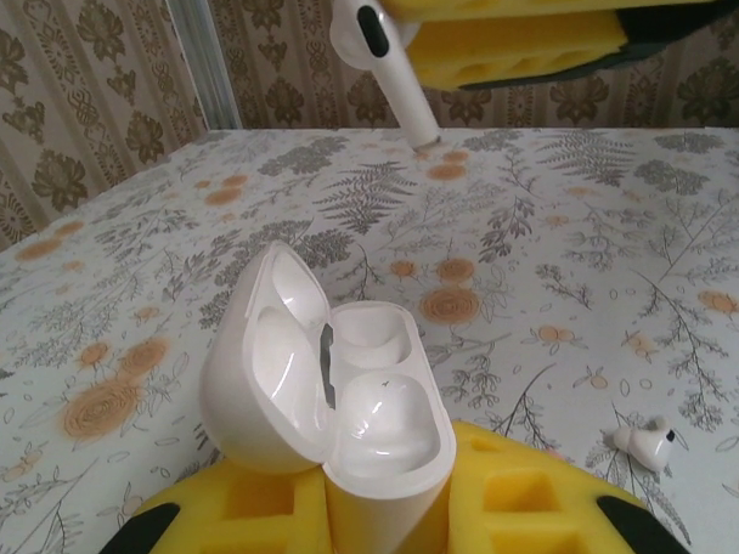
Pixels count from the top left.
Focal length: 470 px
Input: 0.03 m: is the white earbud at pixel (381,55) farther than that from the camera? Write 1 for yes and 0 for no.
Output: 1
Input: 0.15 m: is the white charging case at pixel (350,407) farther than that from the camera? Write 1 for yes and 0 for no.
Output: 0
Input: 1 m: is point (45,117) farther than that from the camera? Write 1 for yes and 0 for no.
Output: 0
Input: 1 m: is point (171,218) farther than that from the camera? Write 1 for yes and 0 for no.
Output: 0
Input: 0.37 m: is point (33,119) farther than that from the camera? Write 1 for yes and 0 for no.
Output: 1
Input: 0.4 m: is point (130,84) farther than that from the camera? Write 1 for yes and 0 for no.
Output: 1
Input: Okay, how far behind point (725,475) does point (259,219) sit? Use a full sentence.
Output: From the viewpoint, point (259,219) is farther than point (725,475) by approximately 0.258 m.
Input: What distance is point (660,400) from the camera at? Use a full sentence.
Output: Relative to the camera, point (660,400) sits at a depth of 0.231 m.
